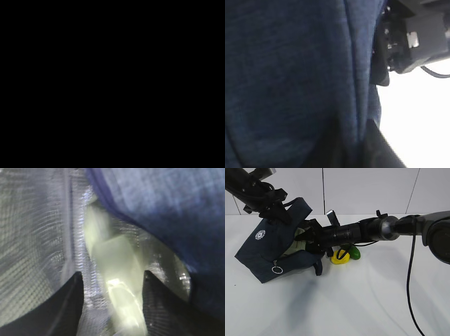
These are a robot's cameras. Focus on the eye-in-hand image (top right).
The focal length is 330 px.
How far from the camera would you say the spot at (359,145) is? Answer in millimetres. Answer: 102 millimetres.
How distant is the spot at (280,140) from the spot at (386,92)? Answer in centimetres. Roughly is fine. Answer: 24 centimetres.
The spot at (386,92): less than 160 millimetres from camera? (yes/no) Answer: No.
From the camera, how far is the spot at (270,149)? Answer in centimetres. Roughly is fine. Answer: 13 centimetres.
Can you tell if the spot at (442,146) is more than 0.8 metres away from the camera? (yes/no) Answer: No.
